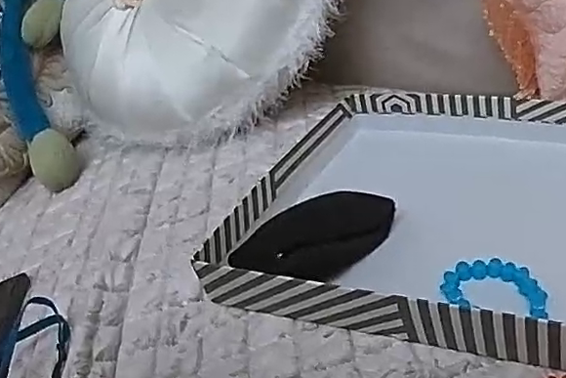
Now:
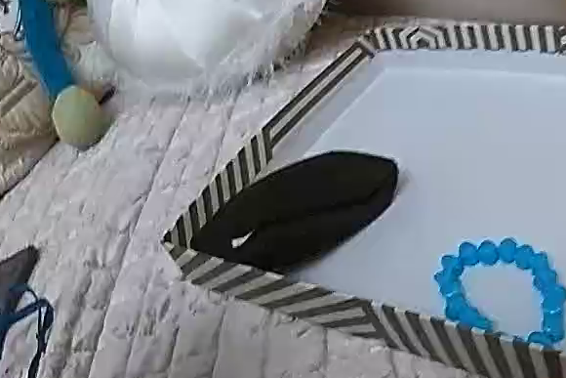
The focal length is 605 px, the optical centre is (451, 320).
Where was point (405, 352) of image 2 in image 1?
[424, 343]
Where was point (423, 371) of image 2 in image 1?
[440, 356]
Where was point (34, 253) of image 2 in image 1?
[26, 281]
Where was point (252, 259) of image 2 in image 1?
[292, 271]
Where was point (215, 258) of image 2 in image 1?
[252, 272]
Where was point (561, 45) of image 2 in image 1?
[516, 113]
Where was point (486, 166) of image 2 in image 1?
[464, 207]
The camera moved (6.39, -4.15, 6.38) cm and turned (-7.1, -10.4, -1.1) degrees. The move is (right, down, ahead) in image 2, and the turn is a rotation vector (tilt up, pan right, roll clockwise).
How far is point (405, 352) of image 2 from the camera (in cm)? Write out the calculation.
In image 1: (424, 343)
Lens distortion: small
Without the rotation = (424, 343) rotated by (7.1, 10.4, 1.1) degrees = (535, 268)
Shift in x = 535 - 405 = 130 px
Pixels from centre = 535 - 451 = 84 px
Depth = (focal length * move right - pixels from centre * move ahead) / shift = (605 * 6.39 - 84 * 6.38) / 130 = (3865.95 - 535.92) / 130 = 3330.03 / 130 = 25.6 cm
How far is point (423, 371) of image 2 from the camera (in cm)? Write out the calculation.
In image 1: (440, 356)
Lens distortion: small
Without the rotation = (440, 356) rotated by (7.1, 10.4, 1.1) degrees = (551, 282)
Shift in x = 551 - 423 = 128 px
Pixels from centre = 551 - 451 = 100 px
Depth = (focal length * move right - pixels from centre * move ahead) / shift = (605 * 6.39 - 100 * 6.38) / 128 = (3865.95 - 638) / 128 = 3227.95 / 128 = 25.2 cm
